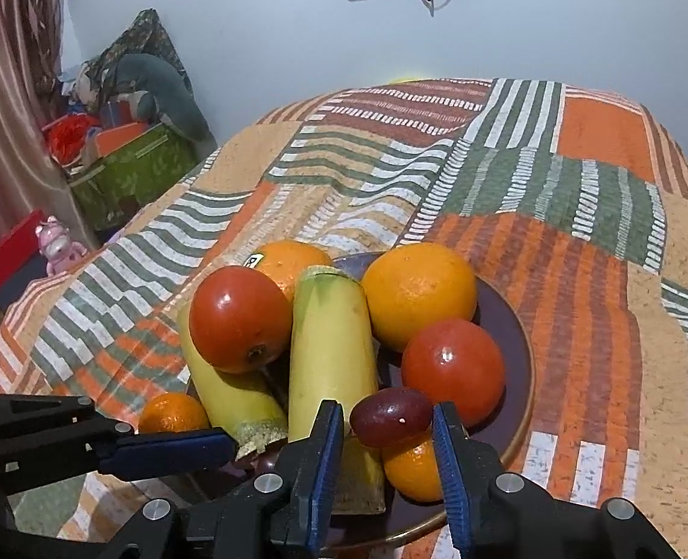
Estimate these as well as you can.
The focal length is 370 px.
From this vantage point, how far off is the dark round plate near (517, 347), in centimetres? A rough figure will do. That's 16 cm.
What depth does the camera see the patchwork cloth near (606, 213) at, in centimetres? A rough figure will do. 25 cm.
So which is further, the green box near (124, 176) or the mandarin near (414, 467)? I think the green box.
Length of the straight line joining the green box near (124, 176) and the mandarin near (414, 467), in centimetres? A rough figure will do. ~149 cm
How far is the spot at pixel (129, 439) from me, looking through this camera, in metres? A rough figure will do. The camera is 0.12 m from the spot at pixel (129, 439).
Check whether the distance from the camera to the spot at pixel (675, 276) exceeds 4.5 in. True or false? True
